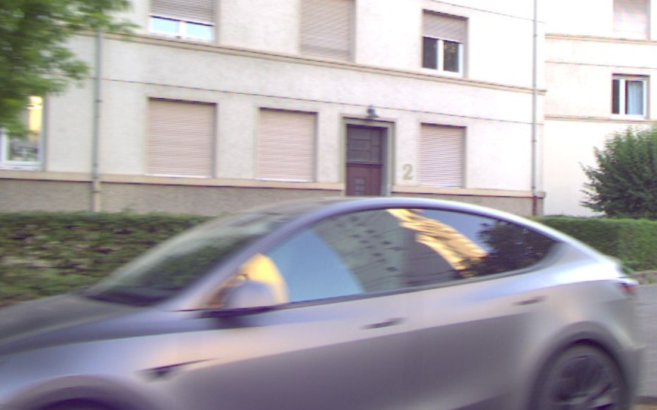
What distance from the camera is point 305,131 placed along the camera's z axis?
18764 mm

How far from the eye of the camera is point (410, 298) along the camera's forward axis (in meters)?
3.88

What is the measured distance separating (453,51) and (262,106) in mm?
6532

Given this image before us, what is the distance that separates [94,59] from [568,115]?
60.8 feet

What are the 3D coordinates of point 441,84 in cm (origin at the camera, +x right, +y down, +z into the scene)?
(316, -322, 2055)

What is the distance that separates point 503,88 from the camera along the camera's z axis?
2173 cm

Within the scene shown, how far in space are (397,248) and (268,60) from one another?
1462 centimetres

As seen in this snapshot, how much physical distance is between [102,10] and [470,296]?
6157 millimetres

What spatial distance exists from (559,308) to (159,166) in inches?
538

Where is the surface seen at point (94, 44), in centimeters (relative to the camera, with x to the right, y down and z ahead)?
(-495, -330, 1600)

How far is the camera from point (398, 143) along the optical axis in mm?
19919

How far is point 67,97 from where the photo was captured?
1582cm

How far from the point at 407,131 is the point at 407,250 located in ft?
53.3

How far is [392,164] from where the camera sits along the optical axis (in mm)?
19818

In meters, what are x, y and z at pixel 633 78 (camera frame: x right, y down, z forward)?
(12.24, -4.87, 29.26)

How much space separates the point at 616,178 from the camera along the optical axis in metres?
19.8

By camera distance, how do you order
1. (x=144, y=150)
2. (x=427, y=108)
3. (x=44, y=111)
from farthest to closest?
(x=427, y=108) → (x=144, y=150) → (x=44, y=111)

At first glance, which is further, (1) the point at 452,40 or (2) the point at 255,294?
(1) the point at 452,40

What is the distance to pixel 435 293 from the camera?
403 cm

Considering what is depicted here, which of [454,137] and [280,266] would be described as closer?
[280,266]

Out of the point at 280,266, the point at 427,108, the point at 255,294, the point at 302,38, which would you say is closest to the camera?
the point at 255,294

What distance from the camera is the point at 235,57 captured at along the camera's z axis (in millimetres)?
17651

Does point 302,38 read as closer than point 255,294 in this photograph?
No
